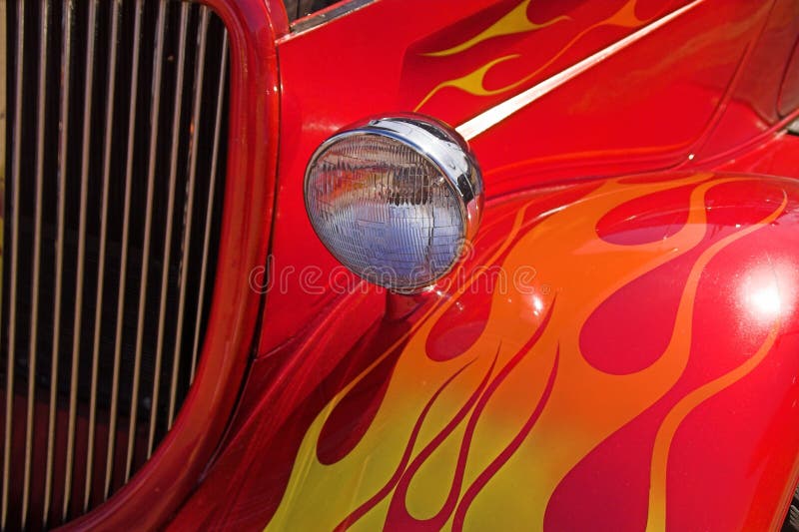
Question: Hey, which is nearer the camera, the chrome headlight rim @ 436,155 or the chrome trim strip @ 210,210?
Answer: The chrome headlight rim sits closer.

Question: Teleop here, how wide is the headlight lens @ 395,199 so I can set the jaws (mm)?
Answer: It's about 175 millimeters across.

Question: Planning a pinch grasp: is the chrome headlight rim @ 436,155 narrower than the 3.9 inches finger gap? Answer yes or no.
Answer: No.

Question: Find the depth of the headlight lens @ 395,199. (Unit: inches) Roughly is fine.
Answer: 46 inches or so.

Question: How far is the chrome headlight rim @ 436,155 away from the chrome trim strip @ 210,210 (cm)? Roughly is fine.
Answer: About 32 centimeters.

